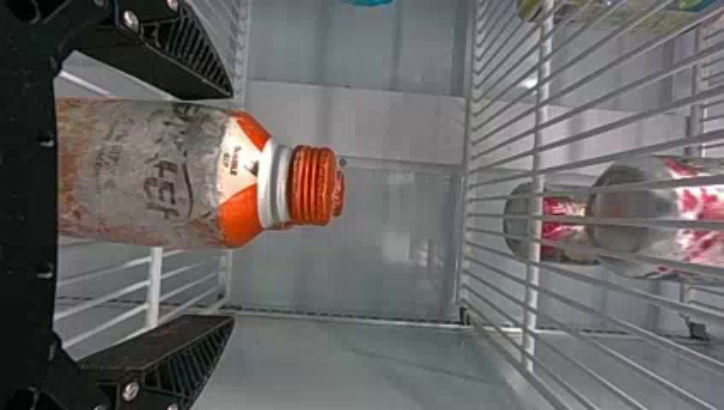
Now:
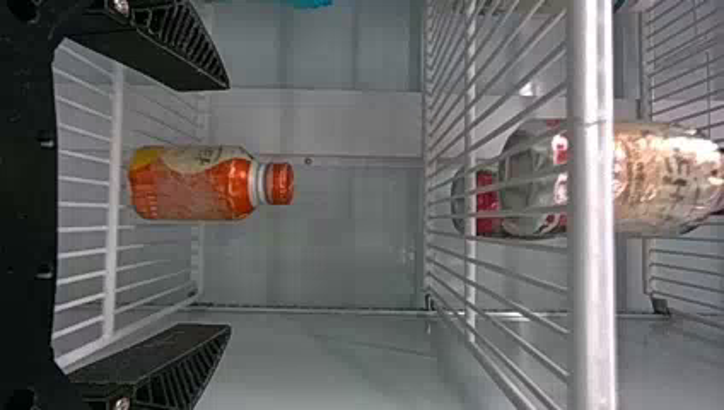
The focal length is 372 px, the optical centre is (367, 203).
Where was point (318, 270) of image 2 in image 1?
[348, 277]
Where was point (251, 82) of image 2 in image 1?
[285, 77]
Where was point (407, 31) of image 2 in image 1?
[451, 31]
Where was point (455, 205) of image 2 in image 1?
[507, 224]
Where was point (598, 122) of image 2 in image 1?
out of view
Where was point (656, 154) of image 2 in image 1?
out of view
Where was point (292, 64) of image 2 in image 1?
[330, 59]
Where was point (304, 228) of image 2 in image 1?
[336, 232]
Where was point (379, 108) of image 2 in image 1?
[420, 111]
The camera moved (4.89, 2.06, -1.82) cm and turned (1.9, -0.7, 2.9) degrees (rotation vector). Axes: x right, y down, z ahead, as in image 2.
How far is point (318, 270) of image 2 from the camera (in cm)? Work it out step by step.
In image 1: (348, 277)
Lens distortion: small
With the camera's turn undone = (348, 277) rotated by (-1.9, 0.7, -2.9) degrees = (357, 291)
Parallax in x = 357 - 318 = 39 px
Pixels from centre = 357 - 367 = -10 px
Depth = (focal length * move right - pixels from centre * move ahead) / parallax = (372 * 4.89 - (-10) * (-1.82)) / 39 = (1819.08 - 18.2) / 39 = 1800.88 / 39 = 46.2 cm
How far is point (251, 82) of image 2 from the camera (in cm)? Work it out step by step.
In image 1: (285, 77)
Lens distortion: small
With the camera's turn undone = (285, 77) rotated by (-1.9, 0.7, -2.9) degrees = (285, 95)
Parallax in x = 285 - 251 = 34 px
Pixels from centre = 285 - 367 = -82 px
Depth = (focal length * move right - pixels from centre * move ahead) / parallax = (372 * 4.89 - (-82) * (-1.82)) / 34 = (1819.08 - 149.24) / 34 = 1669.84 / 34 = 49.1 cm
